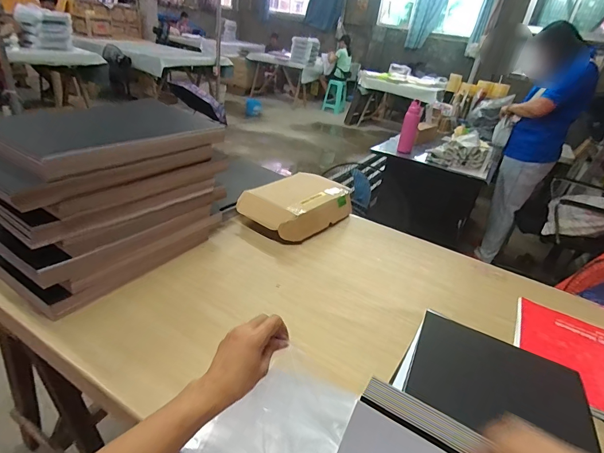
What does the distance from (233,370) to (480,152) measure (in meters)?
2.431

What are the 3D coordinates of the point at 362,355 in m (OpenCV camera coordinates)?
(0.117, 0.249, 0.683)

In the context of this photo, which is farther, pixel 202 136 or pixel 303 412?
pixel 202 136

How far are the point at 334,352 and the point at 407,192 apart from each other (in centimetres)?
212.2

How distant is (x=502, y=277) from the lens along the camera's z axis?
3.231 ft

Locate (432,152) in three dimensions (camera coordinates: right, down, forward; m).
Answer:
(0.931, -0.532, 2.520)

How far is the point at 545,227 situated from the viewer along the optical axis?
2442 mm

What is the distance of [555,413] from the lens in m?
0.552

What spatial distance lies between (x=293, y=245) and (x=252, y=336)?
1.854 feet

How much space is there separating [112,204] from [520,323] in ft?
2.951

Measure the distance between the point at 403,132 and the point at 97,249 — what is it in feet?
7.612

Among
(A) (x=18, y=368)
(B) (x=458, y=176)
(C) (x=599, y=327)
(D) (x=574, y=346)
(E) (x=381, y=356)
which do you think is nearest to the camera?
(E) (x=381, y=356)

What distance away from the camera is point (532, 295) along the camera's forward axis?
0.912m

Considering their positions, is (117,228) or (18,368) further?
(18,368)

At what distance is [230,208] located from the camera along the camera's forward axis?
1070 millimetres

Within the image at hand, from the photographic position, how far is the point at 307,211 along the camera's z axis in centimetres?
100.9

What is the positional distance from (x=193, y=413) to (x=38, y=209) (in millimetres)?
409

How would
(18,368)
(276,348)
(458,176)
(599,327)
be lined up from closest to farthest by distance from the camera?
(276,348)
(599,327)
(18,368)
(458,176)

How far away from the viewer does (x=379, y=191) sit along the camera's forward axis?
2704 mm

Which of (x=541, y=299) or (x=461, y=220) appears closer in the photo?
(x=541, y=299)

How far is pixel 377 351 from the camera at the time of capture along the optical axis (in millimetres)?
690

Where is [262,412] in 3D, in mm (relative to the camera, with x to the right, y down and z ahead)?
(-51, 242, 459)

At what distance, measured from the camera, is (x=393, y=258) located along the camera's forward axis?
0.979 metres
